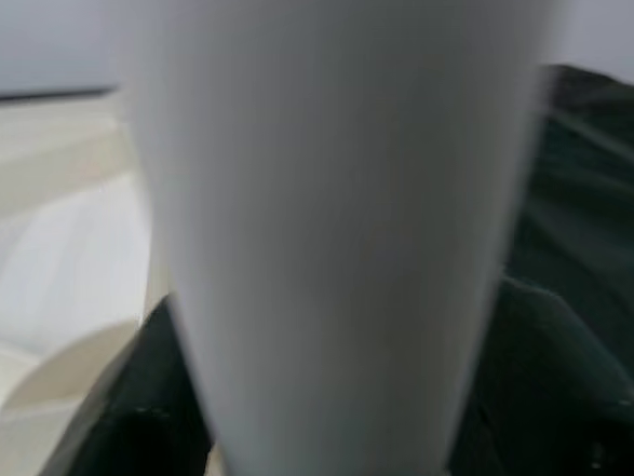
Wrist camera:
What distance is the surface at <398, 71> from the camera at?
4.2 centimetres
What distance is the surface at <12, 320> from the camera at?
24.1 centimetres
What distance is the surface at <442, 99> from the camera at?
4.4 centimetres
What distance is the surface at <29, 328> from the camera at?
23.6 centimetres
